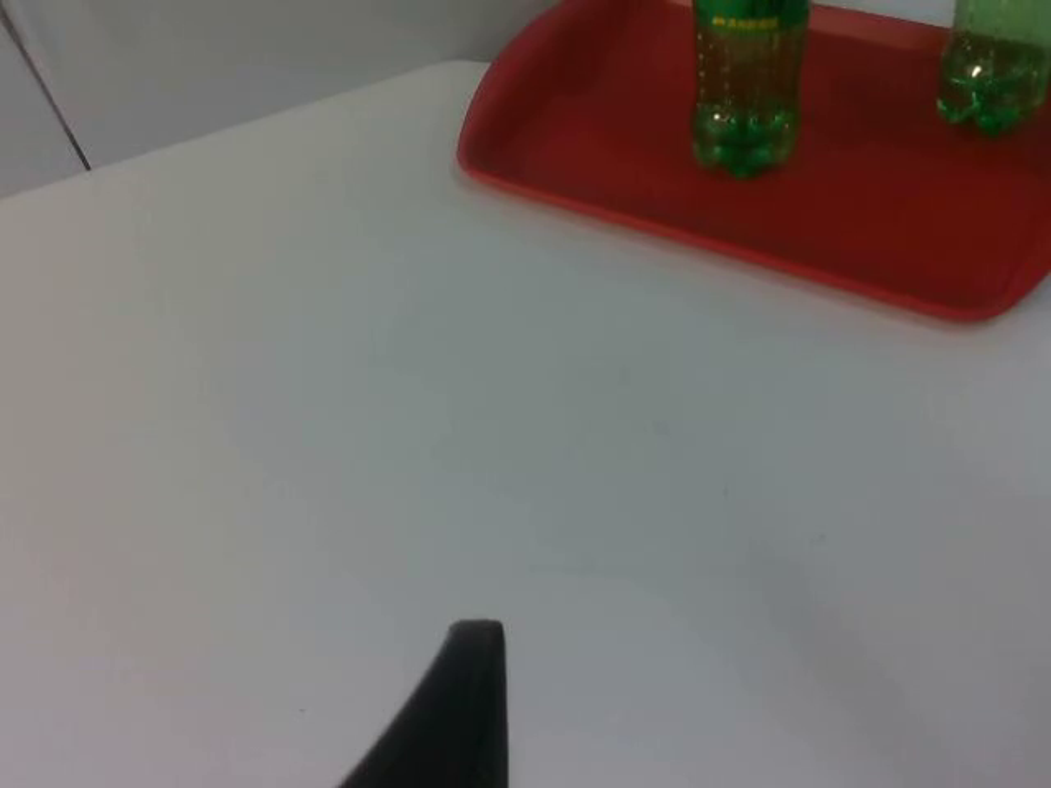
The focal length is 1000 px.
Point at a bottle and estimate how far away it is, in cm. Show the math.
Location: (749, 40)
Edges: (697, 88), (798, 88)
Size in the image = 798 - 697 = 101 px
Physical size ≈ 5.8 cm
Depth = focal length × physical size / size in the image = 1000 × 5.8 / 101 = 57.4 cm
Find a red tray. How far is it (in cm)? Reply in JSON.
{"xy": [904, 209], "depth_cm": 58.5}
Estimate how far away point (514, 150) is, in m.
0.662
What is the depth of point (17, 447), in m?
0.544
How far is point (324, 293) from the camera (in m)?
0.598
